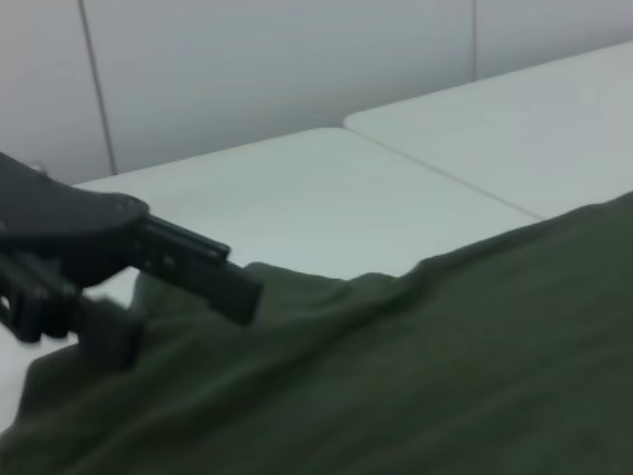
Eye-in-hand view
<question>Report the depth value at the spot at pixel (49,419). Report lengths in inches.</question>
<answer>17.5</answer>
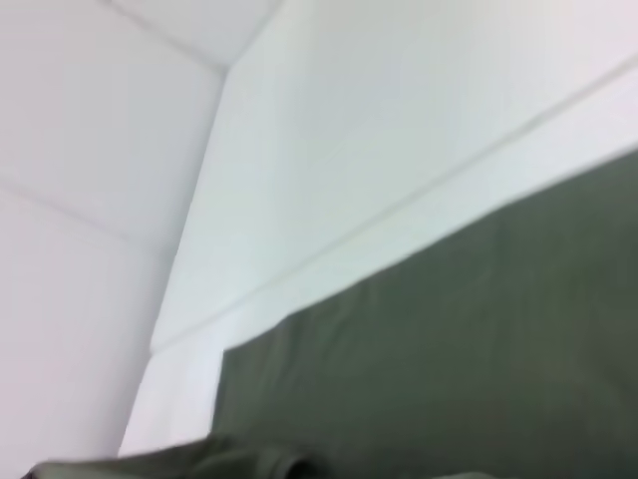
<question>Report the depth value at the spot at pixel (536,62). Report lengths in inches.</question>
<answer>17.0</answer>
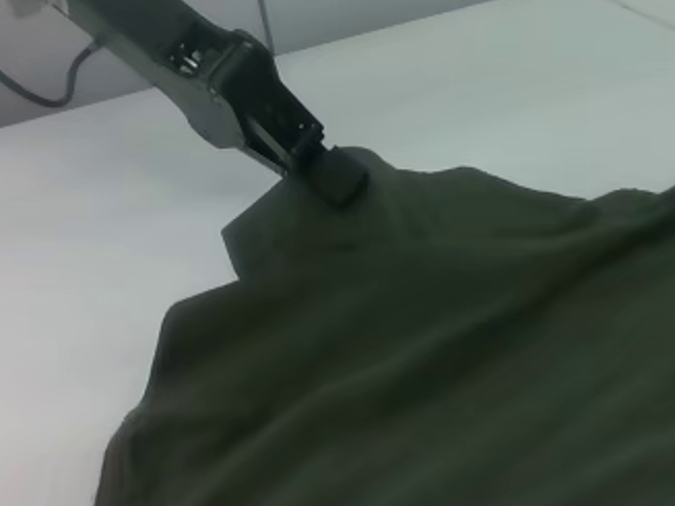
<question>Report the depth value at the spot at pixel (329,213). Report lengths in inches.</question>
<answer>22.1</answer>
